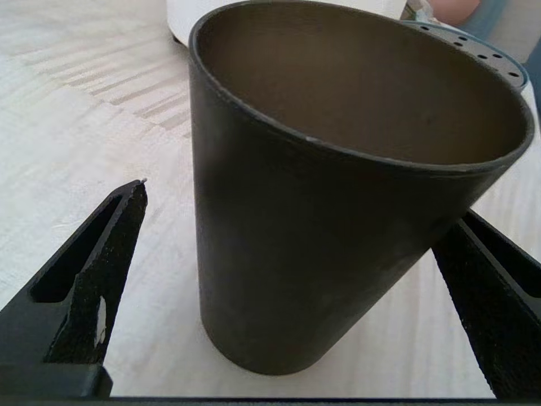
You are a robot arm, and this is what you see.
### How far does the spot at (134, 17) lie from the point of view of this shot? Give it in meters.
0.397 m

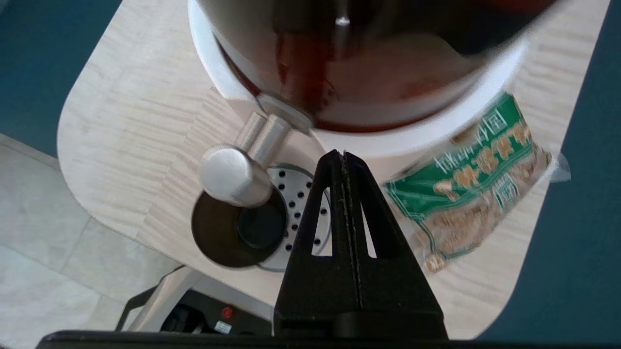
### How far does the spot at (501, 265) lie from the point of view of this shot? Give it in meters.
0.371 m

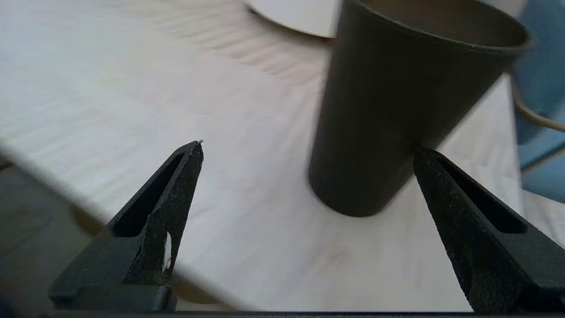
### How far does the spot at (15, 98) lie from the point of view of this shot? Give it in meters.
0.221 m

